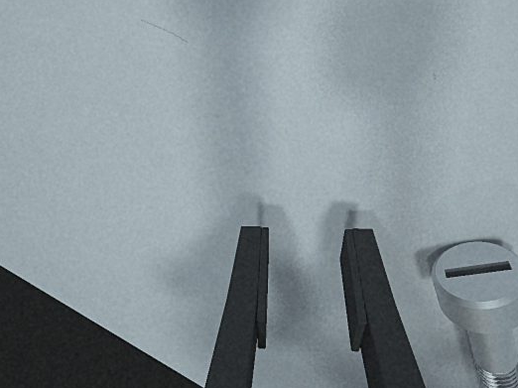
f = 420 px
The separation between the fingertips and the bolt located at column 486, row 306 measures 6.0 cm.
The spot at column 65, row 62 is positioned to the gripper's left.
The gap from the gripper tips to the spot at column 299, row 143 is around 3.5 cm.
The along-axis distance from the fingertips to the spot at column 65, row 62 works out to 3.9 cm.
